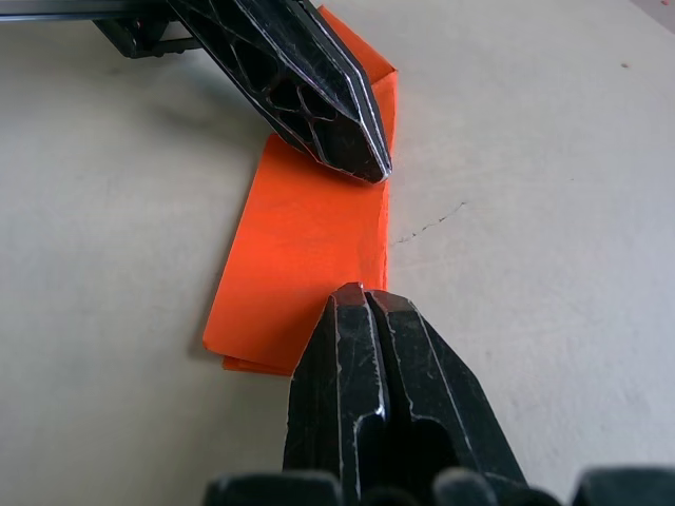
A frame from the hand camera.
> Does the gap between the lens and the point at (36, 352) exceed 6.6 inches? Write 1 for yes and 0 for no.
0
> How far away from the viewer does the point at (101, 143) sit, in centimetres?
approx. 12.7 centimetres
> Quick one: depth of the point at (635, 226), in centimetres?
approx. 13.3 centimetres
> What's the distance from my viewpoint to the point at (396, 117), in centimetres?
approx. 14.3 centimetres
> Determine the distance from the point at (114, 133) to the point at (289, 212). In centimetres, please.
approx. 6.4 centimetres
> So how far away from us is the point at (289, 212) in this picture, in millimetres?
approx. 118 millimetres
